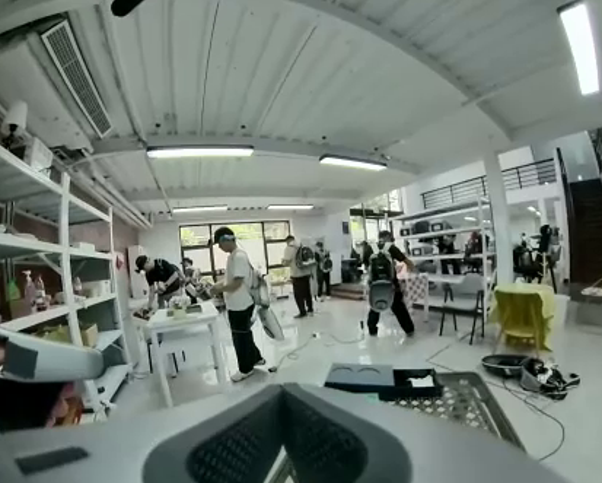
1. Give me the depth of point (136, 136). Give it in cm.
222.9 centimeters or so.
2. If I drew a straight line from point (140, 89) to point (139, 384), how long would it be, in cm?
Estimated: 299.3 centimeters.
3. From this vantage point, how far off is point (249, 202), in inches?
I'd estimate 203.4 inches.
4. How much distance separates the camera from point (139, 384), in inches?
Somewhere near 67.4 inches.
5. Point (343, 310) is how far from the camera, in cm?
Looks like 455.1 centimeters.
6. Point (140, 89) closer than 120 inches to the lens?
Yes.
